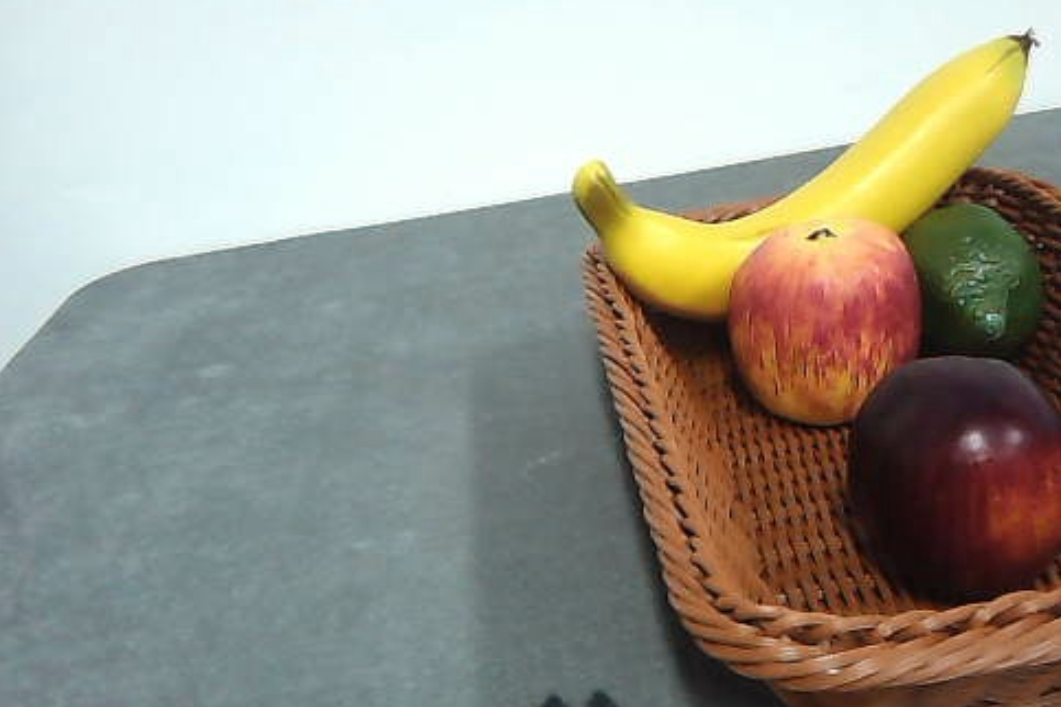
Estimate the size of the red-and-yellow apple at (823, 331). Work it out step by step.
Actual span ≈ 7.2 cm
Edges: (823, 222), (823, 422)
Span in pixels = 422 − 222 = 200 px
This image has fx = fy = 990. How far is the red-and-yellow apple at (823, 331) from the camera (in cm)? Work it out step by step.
Depth = focal length × actual span ÷ span in pixels = 990 × 7.2 ÷ 200 = 35.6 cm
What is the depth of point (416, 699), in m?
0.30
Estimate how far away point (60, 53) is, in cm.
62.3
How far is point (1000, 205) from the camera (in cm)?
42.4
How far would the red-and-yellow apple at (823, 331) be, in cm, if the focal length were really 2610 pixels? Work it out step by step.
Depth = focal length × actual span ÷ span in pixels = 2610 × 7.2 ÷ 200 = 94.0 cm
